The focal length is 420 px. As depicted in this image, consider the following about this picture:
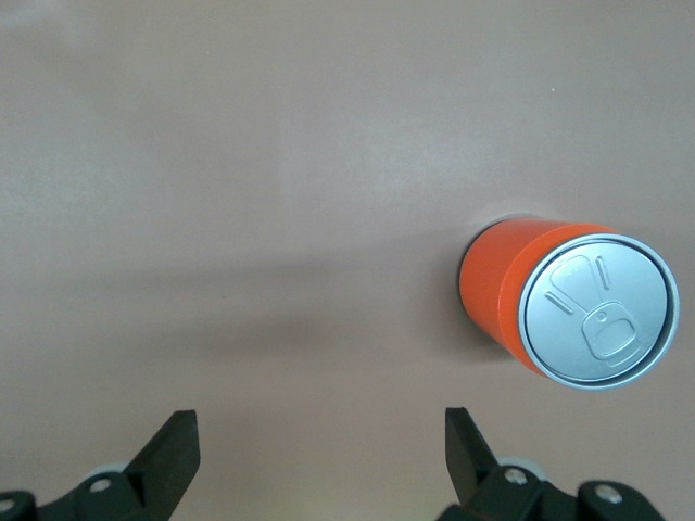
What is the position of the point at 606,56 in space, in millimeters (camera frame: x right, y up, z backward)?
(360, 288, -584)

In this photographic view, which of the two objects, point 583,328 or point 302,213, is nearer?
point 583,328

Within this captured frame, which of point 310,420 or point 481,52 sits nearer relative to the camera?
point 481,52

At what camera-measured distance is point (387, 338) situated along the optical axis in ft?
2.120

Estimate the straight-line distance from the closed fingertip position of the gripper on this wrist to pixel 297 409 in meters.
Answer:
0.534

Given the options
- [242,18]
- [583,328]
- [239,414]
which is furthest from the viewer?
[239,414]

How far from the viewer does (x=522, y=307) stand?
17.34 inches

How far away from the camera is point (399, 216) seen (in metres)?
0.618

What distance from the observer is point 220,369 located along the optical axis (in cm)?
65.3

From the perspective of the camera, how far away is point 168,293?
0.635 m

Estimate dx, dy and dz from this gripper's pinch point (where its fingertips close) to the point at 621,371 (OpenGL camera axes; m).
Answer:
(0.305, -0.059, -0.287)

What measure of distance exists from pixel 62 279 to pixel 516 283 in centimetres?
64.0

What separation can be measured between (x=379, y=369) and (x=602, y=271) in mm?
347

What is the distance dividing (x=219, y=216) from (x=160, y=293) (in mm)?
151

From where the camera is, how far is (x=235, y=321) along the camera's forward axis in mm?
642

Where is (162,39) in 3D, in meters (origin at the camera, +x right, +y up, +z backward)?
(-0.261, 0.310, -0.579)

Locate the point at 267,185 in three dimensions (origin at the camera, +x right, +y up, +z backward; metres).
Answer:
(-0.120, 0.112, -0.610)

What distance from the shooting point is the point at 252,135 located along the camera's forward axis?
59.9 centimetres

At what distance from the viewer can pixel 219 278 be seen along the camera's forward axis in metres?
0.632

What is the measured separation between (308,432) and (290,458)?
5.5 cm

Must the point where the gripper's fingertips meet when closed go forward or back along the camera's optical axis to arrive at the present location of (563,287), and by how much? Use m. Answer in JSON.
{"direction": "forward", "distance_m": 0.272}

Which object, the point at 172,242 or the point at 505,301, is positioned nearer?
the point at 505,301

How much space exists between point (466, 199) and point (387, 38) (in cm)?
25.1

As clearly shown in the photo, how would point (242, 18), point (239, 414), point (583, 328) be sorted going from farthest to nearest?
1. point (239, 414)
2. point (242, 18)
3. point (583, 328)

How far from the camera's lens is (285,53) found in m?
0.583

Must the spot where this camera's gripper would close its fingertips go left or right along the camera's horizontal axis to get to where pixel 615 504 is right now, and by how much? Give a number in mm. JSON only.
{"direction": "right", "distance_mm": 70}

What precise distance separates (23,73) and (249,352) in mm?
509
